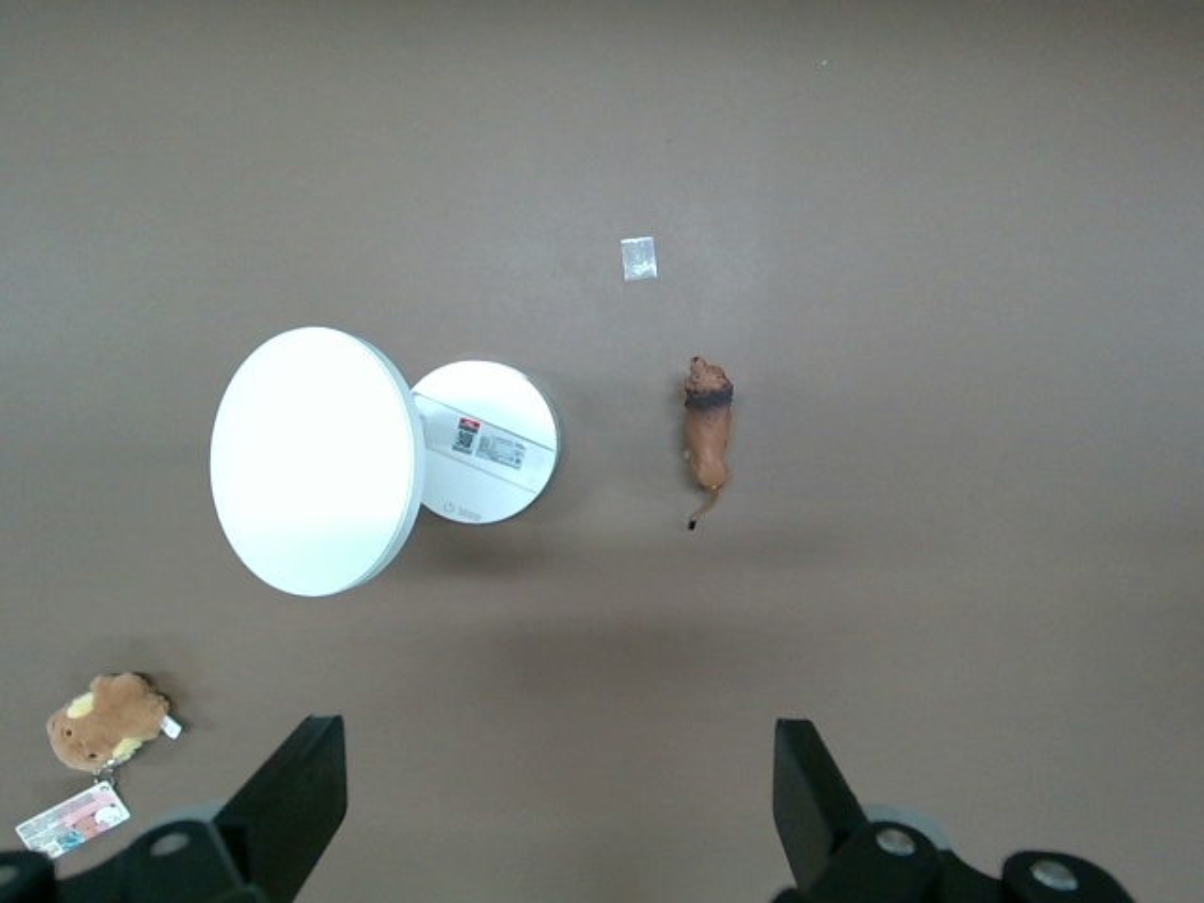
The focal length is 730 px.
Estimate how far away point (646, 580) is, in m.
0.561
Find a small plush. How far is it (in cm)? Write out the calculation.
Position in the image: (106, 723)
Edge pixels: (83, 695), (133, 752)
Size in the image = √((133 − 83)² + (752 − 695)²) = 76 px
Physical size ≈ 5.7 cm
Depth = focal length × physical size ÷ size in the image = 730 × 5.7 ÷ 76 = 54.8 cm
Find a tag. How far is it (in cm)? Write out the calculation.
Position in the image: (95, 809)
Edge pixels: (62, 801), (84, 843)
Size in the image = √((84 − 62)² + (843 − 801)²) = 47 px
Physical size ≈ 3.8 cm
Depth = focal length × physical size ÷ size in the image = 730 × 3.8 ÷ 47 = 59.0 cm
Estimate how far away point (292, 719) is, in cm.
57.5
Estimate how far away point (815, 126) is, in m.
0.526
